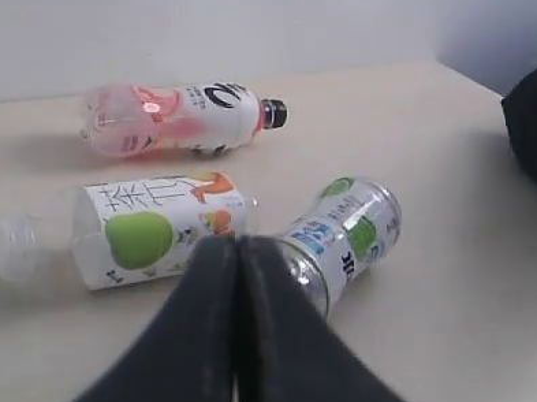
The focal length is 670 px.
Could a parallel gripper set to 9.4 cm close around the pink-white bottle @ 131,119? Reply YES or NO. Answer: YES
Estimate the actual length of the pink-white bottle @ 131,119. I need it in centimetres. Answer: About 20.6 cm, I think.
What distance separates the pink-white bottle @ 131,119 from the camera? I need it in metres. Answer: 0.601 m from the camera.
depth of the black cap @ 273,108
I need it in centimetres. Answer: About 68.4 cm from the camera.
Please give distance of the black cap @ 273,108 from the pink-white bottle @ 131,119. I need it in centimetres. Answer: They're about 15.6 cm apart.
